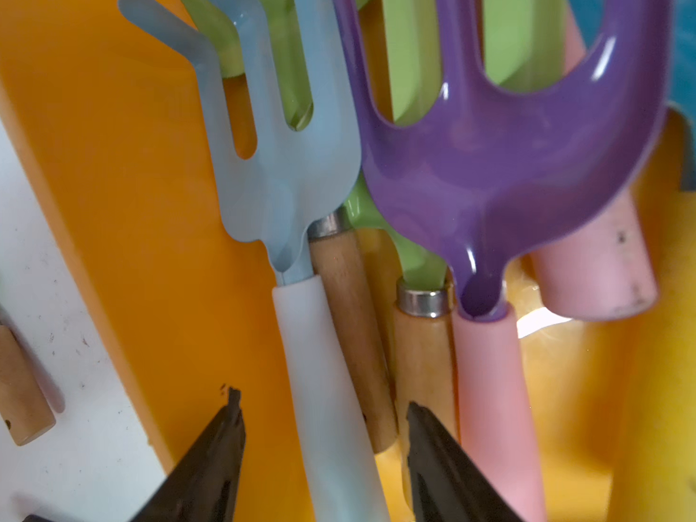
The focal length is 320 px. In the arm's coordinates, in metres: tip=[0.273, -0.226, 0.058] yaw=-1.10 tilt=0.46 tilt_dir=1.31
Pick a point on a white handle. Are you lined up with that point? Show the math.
White handle: pixel (323, 360)
Where the gripper would land: (321, 424)
Error right in the picture ≈ 0.000 m
Error up in the picture ≈ 0.017 m
Picture right, in the arm's axes = (cos(yaw), sin(yaw)) = (cos(-1.10), sin(-1.10)) = (0.454, -0.891)
Picture up, in the arm's axes = (-sin(yaw), cos(yaw)) = (0.891, 0.454)
Move = error right * picture right + error up * picture up = 0.000 * (0.454, -0.891) + 0.017 * (0.891, 0.454) = (0.015, 0.008) m
Target = tip + move = (0.273, -0.226) + (0.015, 0.008) = (0.288, -0.218) m
Distance to move = sqrt(0.015^2 + 0.008^2) = 0.017 m
Lined up (within 0.02 m)? 0.017 < 0.02, so yes
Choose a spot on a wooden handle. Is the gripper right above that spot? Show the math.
Wooden handle: pixel (12, 383)
Where the gripper would land: (321, 424)
Error right in the picture ≈ -0.237 m
Error up in the picture ≈ -0.056 m, after correcting for the viewing angle (in raw pixels, the point is above the landing spot)
Picture right, in the arm's axes = (cos(yaw), sin(yaw)) = (cos(-1.10), sin(-1.10)) = (0.454, -0.891)
Picture up, in the arm's axes = (-sin(yaw), cos(yaw)) = (0.891, 0.454)
Move = error right * picture right + error up * picture up = -0.237 * (0.454, -0.891) + (-0.056) * (0.891, 0.454) = (-0.157, 0.186) m
Target = tip + move = (0.273, -0.226) + (-0.157, 0.186) = (0.116, -0.040) m
Distance to move = sqrt((-0.157)^2 + 0.186^2) = 0.243 m
Lined up (within 0.02 m)? 0.243 >= 0.02, so no
